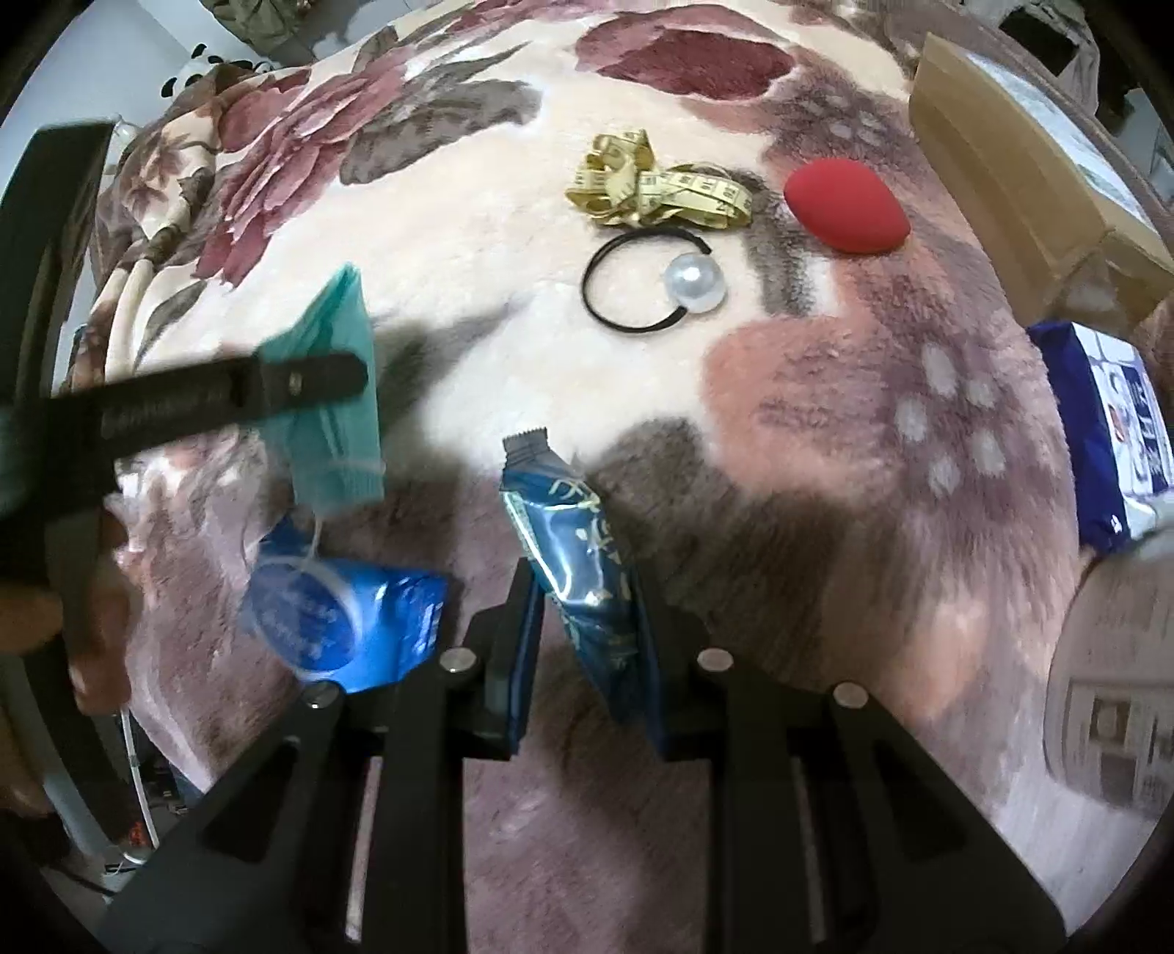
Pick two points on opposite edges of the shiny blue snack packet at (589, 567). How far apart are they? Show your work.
Physical size ≈ 1.9 cm
Edge pixels: (544, 587), (620, 554)
Size in pixels = √((620 - 544)² + (587 - 554)²) = 83 px
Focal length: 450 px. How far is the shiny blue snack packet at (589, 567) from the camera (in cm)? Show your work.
Distance from the camera = focal length · physical size / size in pixels = 450 · 1.9 / 83 = 10.3 cm
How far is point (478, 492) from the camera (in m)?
0.173
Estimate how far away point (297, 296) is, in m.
0.276
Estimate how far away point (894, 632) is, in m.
0.107
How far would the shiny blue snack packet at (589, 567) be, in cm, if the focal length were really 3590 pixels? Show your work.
Distance from the camera = focal length · physical size / size in pixels = 3590 · 1.9 / 83 = 82.2 cm
